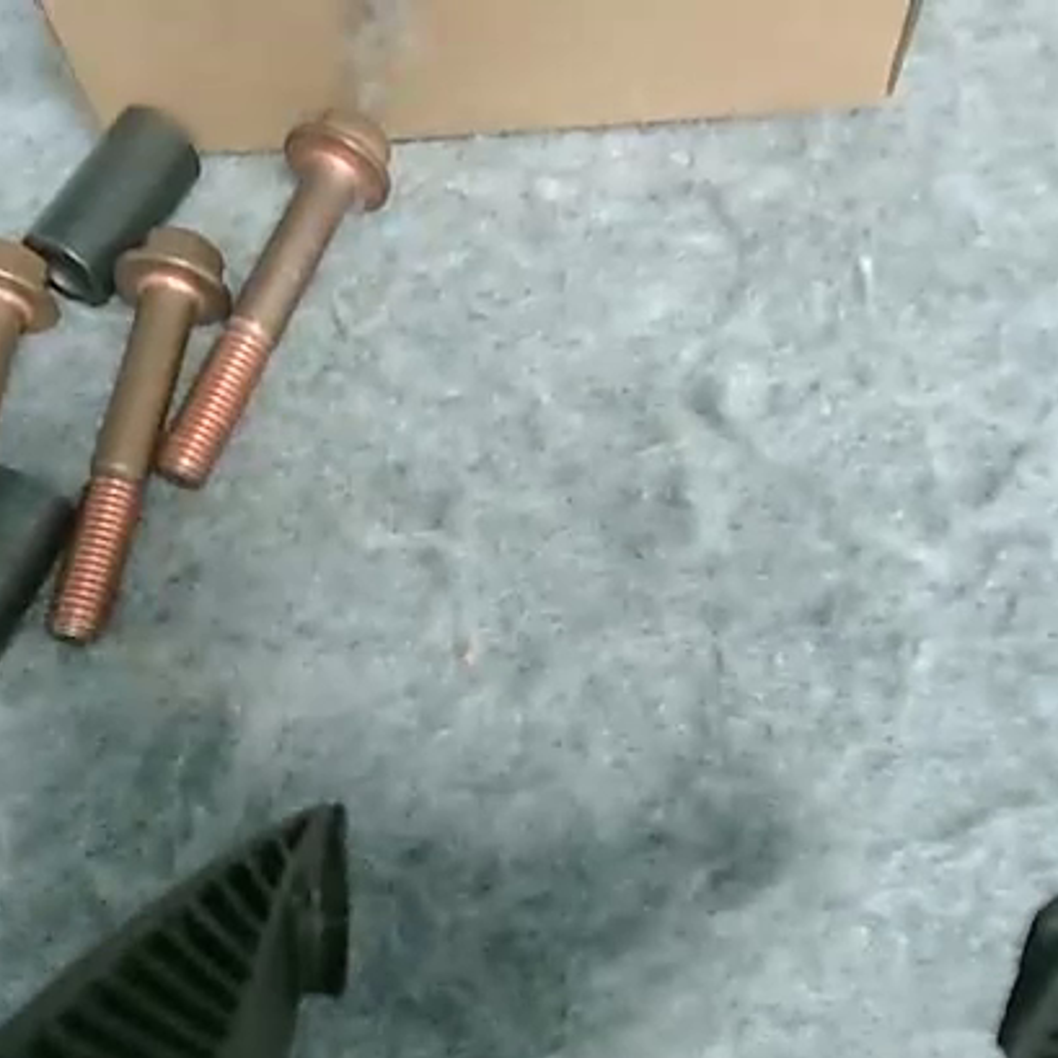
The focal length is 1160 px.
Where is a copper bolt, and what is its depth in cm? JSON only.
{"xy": [340, 148], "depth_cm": 20.9}
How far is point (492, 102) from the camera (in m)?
0.22
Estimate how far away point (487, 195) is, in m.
0.22
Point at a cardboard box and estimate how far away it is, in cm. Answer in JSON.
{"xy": [241, 65], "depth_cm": 21.2}
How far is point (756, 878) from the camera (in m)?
0.16
